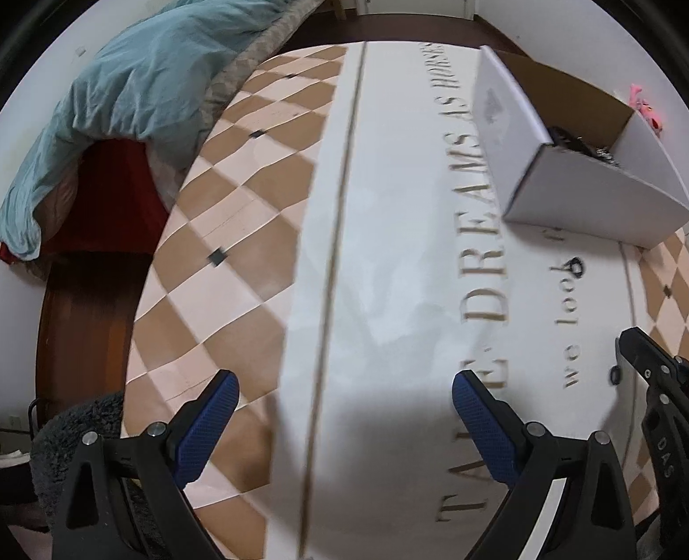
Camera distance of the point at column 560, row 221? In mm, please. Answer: 134 millimeters
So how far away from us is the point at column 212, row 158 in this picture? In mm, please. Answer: 213 millimeters
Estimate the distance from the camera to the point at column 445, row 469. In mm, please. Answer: 108 millimeters
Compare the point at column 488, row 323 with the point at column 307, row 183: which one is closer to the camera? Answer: the point at column 488, row 323
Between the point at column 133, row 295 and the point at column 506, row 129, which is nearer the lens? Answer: the point at column 506, row 129
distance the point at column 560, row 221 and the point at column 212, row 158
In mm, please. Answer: 285 millimeters
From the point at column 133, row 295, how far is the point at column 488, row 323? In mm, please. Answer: 990 millimeters
